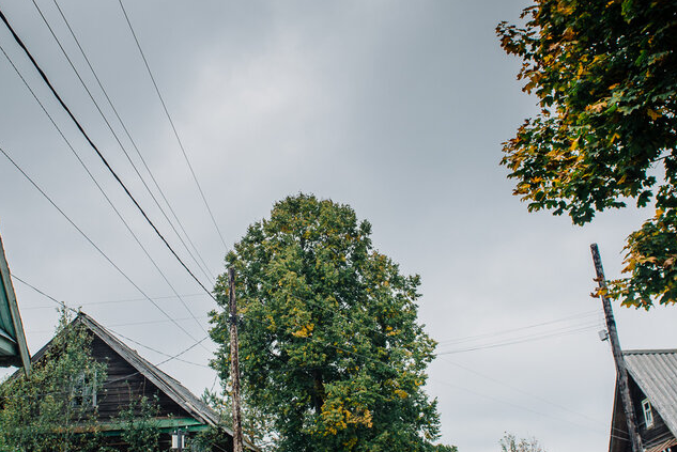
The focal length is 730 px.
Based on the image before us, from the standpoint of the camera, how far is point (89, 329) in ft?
86.6

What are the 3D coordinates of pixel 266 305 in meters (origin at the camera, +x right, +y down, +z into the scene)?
(-3.11, 3.43, 31.05)

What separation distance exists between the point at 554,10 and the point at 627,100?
195cm

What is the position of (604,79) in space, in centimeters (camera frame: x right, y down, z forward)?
(290, -159, 830)

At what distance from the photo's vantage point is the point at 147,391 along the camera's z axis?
86.2ft

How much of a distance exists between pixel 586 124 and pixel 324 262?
2363 cm

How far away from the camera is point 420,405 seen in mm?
30926

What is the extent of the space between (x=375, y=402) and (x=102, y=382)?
10.6 metres

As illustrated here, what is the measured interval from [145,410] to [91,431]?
8.96 ft

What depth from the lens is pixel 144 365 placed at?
1058 inches

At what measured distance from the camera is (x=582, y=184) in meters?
8.91

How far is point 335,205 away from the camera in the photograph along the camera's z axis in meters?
33.7

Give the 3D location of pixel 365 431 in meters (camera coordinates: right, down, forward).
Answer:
(1.02, 8.10, 28.40)

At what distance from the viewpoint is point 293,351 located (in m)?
29.2

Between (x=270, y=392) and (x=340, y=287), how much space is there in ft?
17.8

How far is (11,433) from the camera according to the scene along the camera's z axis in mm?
21380

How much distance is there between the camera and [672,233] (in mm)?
8608

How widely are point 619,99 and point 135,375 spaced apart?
2261 centimetres
